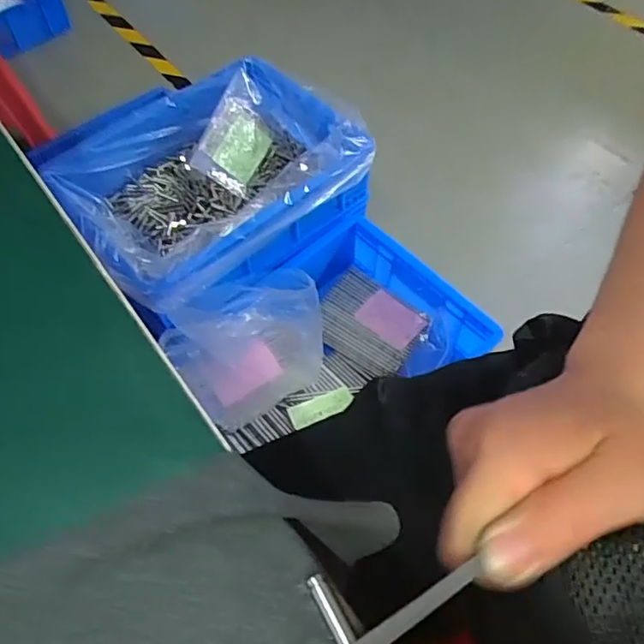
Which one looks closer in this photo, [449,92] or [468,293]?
[468,293]

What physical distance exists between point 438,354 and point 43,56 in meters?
1.081

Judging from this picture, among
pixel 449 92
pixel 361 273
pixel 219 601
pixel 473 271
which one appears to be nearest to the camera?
pixel 219 601

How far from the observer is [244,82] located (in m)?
0.867

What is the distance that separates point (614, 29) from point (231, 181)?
122.2 centimetres

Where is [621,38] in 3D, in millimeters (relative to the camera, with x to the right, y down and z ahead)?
(788, -745, 1513)

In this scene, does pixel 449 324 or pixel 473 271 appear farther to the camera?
pixel 473 271

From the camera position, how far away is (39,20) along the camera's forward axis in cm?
121.1

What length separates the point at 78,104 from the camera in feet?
4.365

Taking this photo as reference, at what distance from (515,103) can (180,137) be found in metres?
1.171

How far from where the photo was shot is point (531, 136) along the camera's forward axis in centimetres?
173.9

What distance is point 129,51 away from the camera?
4.226 feet

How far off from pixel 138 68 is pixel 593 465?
1.363 m

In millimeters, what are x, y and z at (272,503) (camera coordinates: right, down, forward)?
(-14, 50, 160)

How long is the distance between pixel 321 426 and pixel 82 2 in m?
1.245

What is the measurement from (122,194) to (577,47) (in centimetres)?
130.3

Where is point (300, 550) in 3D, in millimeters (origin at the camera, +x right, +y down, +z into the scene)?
(-6, 61, 154)

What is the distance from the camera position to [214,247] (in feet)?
2.374

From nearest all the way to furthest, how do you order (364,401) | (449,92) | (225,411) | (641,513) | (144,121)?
(641,513) < (364,401) < (225,411) < (144,121) < (449,92)

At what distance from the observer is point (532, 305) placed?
3.926 feet

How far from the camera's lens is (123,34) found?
1.296 metres

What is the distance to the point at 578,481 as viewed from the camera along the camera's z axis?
0.584 ft

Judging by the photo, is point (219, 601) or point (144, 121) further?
point (144, 121)
